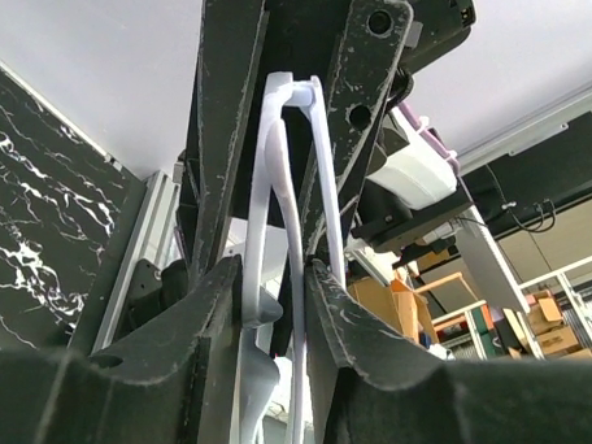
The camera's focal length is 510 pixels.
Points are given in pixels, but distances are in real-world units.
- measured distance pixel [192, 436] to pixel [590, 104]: 93.8 cm
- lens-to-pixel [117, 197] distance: 78.3 cm
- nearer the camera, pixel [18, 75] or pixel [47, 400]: pixel [47, 400]
